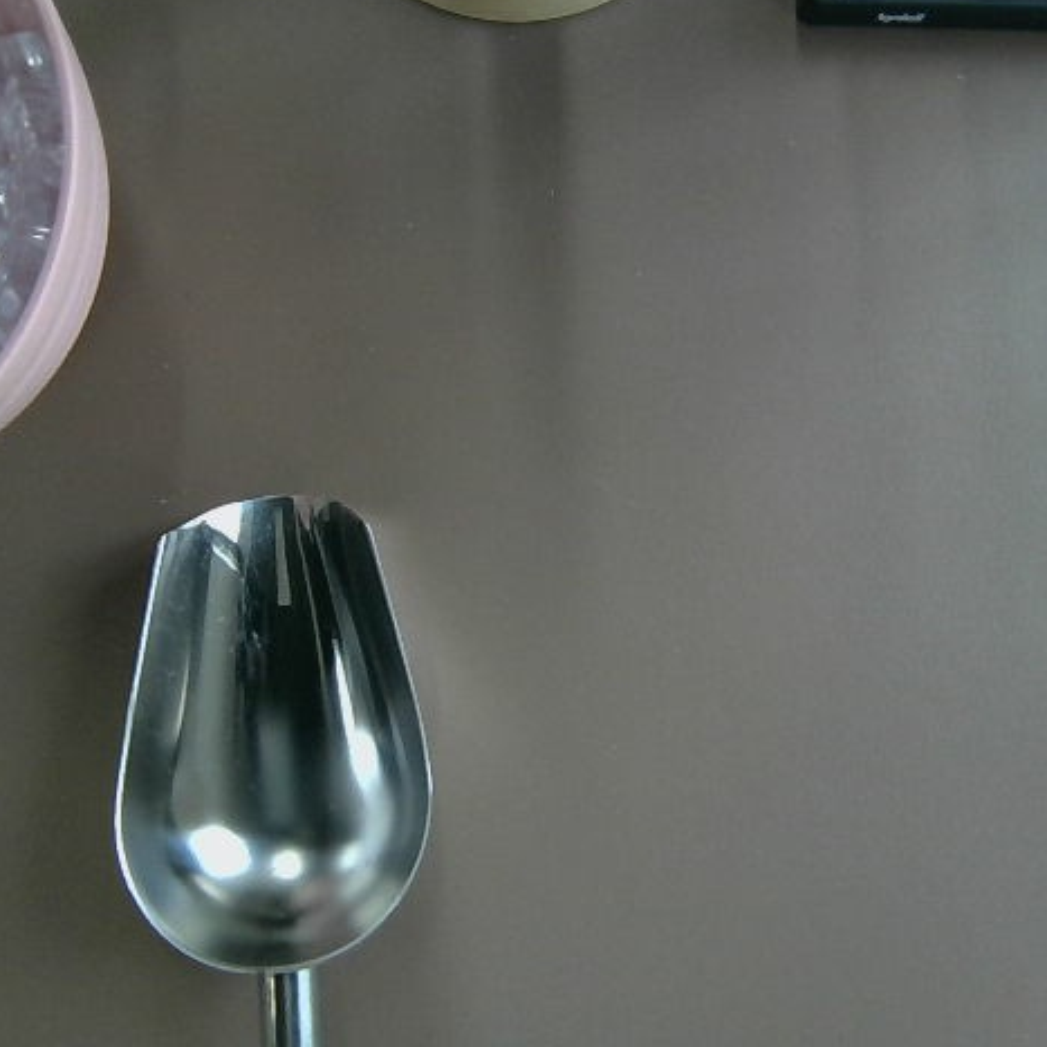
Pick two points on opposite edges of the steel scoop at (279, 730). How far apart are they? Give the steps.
Actual size ≈ 14.7 cm
Opposite edges: (256, 972), (303, 499)
Size in the image = √((303 - 256)² + (972 - 499)²) = 475 px
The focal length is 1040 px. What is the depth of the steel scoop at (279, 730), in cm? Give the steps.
Distance from the camera = focal length × actual size / size in the image = 1040 × 14.7 / 475 = 32.2 cm
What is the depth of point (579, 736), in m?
0.353
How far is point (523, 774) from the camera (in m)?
0.353
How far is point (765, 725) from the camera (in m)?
0.353
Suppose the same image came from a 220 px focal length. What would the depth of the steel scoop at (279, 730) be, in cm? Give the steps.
Distance from the camera = focal length × actual size / size in the image = 220 × 14.7 / 475 = 6.8 cm
